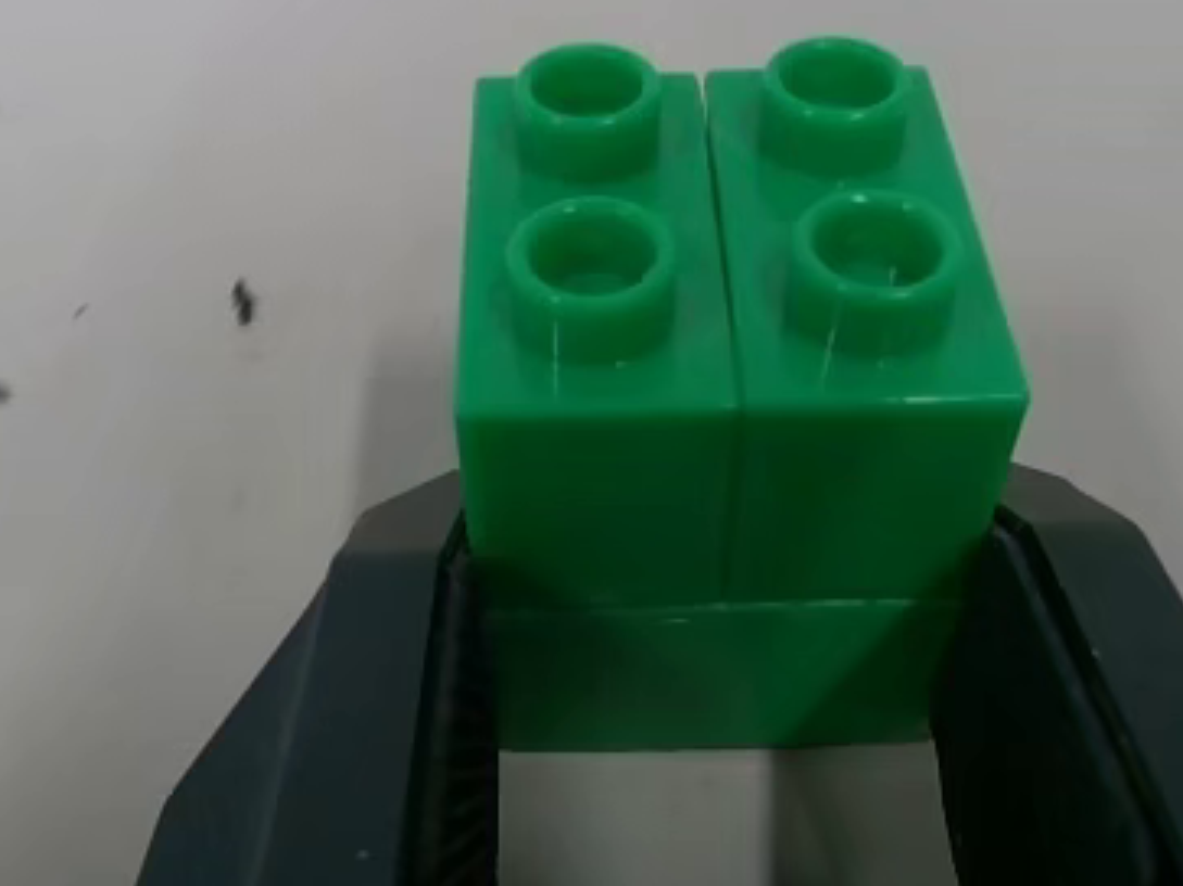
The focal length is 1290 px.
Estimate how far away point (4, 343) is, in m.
0.126
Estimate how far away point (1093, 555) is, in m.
0.076
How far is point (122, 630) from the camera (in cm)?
10.4
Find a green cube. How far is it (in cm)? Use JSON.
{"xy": [594, 405], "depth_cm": 7.5}
